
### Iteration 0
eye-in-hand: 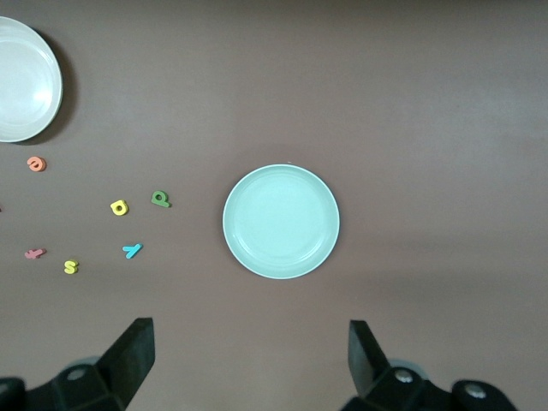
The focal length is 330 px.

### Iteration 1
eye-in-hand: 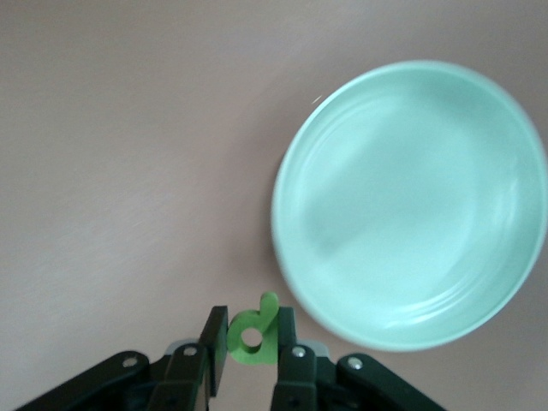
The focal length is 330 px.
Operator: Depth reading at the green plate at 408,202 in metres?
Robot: Maybe 0.247m.
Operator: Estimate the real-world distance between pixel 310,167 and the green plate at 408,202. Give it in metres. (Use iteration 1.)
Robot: That's roughly 0.080m.
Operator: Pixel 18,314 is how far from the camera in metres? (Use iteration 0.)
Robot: Depth: 0.630m.
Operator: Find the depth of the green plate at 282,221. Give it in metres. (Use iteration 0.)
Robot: Approximately 0.584m.
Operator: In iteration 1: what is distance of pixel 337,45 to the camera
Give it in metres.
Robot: Looks like 0.237m.
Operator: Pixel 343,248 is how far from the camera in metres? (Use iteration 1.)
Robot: Roughly 0.246m.
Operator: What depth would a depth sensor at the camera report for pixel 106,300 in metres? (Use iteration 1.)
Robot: Maybe 0.238m.
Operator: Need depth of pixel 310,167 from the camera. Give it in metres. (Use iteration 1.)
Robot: Looks like 0.235m.
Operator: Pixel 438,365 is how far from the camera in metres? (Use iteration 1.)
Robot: Somewhere near 0.270m.
